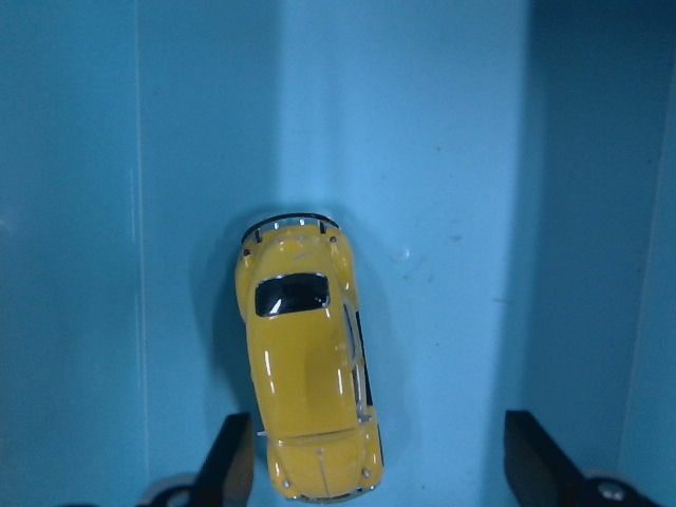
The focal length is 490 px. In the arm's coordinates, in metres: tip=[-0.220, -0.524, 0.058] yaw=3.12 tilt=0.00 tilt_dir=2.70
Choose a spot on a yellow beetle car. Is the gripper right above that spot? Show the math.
Yellow beetle car: at (294, 274)
Spot straight below the gripper: (371, 399)
Gap right in the image: about -0.028 m
Gap up in the image: about 0.050 m
Image right, in the arm's axes = (cos(yaw), sin(yaw)) = (cos(3.12), sin(3.12)) = (-1.000, 0.022)
Image up, in the arm's axes = (-sin(yaw), cos(yaw)) = (-0.022, -1.000)
Move = gap right * image right + gap up * image up = -0.028 * (-1.000, 0.022) + 0.050 * (-0.022, -1.000) = (0.027, -0.051) m
Target = tip + move = (-0.220, -0.524) + (0.027, -0.051) = (-0.193, -0.575) m
Length of the move = sqrt(0.027^2 + (-0.051)^2) = 0.058 m
Lined up (within 0.02 m)? 0.058 >= 0.02, so no
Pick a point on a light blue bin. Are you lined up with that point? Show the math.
Light blue bin: at (487, 143)
Spot straight below the gripper: (371, 399)
Gap right in the image: about 0.050 m
Gap up in the image: about 0.099 m
Image right, in the arm's axes = (cos(yaw), sin(yaw)) = (cos(3.12), sin(3.12)) = (-1.000, 0.022)
Image up, in the arm's axes = (-sin(yaw), cos(yaw)) = (-0.022, -1.000)
Move = gap right * image right + gap up * image up = 0.050 * (-1.000, 0.022) + 0.099 * (-0.022, -1.000) = (-0.052, -0.098) m
Target = tip + move = (-0.220, -0.524) + (-0.052, -0.098) = (-0.272, -0.622) m
Length of the move = sqrt((-0.052)^2 + (-0.098)^2) = 0.111 m
Lined up (within 0.02 m)? 0.111 >= 0.02, so no
